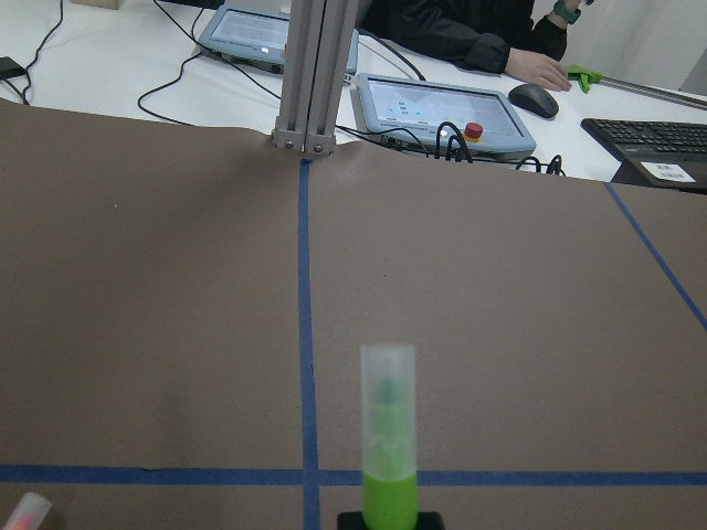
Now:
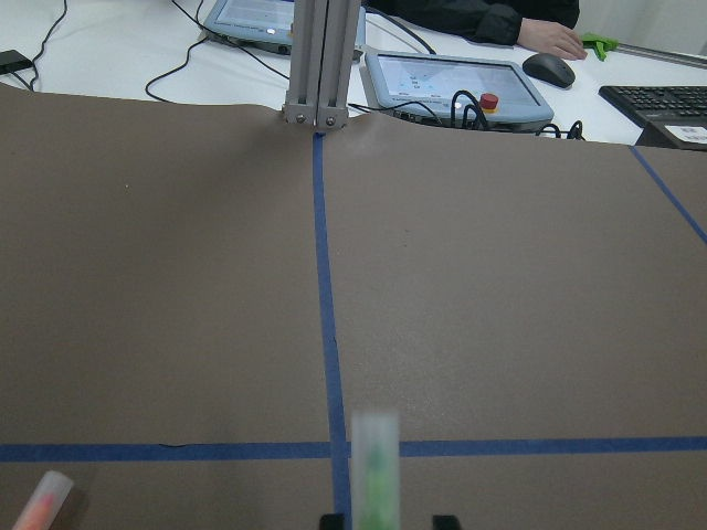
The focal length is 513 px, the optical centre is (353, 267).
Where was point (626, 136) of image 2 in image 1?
[605, 170]
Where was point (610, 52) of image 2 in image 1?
[594, 85]
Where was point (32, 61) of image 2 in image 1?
[25, 69]
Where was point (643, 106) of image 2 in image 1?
[622, 140]
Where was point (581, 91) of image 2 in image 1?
[564, 122]
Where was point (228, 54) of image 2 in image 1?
[220, 70]
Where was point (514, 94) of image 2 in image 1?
[498, 124]
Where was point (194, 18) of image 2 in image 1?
[190, 33]
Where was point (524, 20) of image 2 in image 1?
[512, 50]
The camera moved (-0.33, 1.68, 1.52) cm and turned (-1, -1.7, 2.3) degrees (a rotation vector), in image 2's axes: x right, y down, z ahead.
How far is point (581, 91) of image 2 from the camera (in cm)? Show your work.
In image 1: (564, 122)
Lens distortion: small
With the camera's turn undone = (564, 122) rotated by (1, 1.7, -2.3) degrees = (577, 102)
Parallax in y = 102 − 91 = 11 px
Pixels from centre = 102 − 267 = -165 px
Depth = (focal length × move down − pixels from centre × move ahead) ÷ parallax = (513 × 1.68 − (-165) × 1.52) ÷ 11 = (861.84 − (-250.8)) ÷ 11 = 1112.64 ÷ 11 = 101.1 cm
